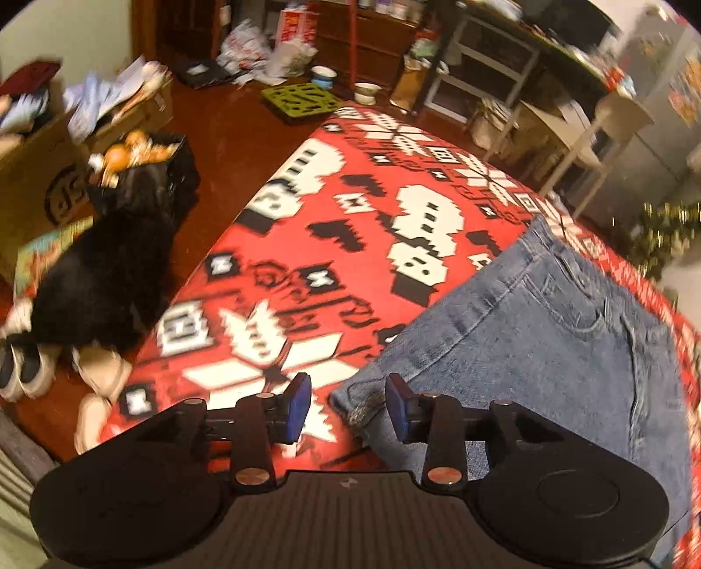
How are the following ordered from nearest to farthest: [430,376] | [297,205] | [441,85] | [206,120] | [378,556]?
[378,556], [430,376], [297,205], [206,120], [441,85]

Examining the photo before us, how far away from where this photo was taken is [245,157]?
3.337 ft

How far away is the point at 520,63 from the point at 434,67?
0.572m

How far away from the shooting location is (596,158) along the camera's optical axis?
922 mm

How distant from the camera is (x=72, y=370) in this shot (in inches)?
21.60

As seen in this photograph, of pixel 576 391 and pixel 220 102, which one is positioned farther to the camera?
pixel 220 102

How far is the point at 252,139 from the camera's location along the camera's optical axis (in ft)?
3.545

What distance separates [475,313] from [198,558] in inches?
9.23

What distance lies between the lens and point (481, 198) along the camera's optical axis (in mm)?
337

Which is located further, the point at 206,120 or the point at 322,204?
the point at 206,120

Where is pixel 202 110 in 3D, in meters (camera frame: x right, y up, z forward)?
(-0.639, 0.849, 1.131)

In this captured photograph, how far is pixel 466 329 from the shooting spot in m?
0.226

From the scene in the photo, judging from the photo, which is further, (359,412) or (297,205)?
(297,205)

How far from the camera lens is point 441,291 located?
24.9cm

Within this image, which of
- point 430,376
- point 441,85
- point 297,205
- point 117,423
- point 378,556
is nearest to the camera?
point 378,556

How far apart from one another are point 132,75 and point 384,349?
1.286 metres

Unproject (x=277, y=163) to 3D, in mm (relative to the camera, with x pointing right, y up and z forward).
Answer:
(-249, 494, 1038)

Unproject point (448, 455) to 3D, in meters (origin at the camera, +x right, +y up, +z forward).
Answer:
(0.023, -0.035, 0.068)

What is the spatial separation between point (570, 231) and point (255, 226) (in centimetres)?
40.9

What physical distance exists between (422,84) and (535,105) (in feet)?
2.168

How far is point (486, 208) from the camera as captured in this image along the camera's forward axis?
1.078ft

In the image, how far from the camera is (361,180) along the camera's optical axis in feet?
0.961

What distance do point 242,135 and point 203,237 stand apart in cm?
54.7
